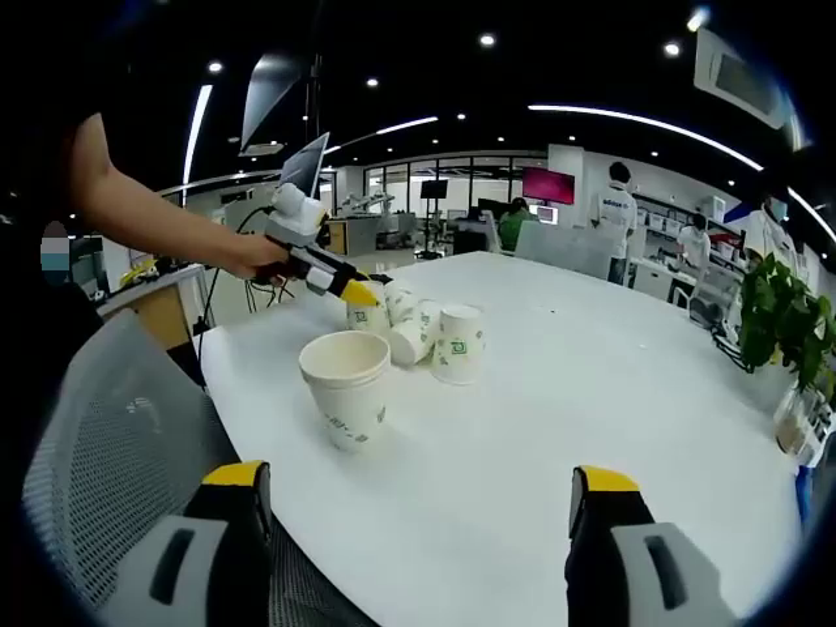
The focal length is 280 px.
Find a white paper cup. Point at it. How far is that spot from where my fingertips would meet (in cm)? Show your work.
Where the fingertips would meet: at (441, 449), depth ~ 12.8 cm
White paper cup: at (363, 319), depth ~ 38.1 cm
Ahead = object depth - fingertip depth = 38.1 - 12.8 = 25.3 cm
Right of the fingertips ~ -8.8 cm
Down from the fingertips ~ -7.9 cm
Distance = sqrt(ahead**2 + right**2 + down**2) = sqrt(25.3**2 + (-8.8)**2 + (-7.9)**2) = 27.9 cm
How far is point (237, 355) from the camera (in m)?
0.382
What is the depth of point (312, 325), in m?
0.484
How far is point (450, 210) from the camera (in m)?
4.924
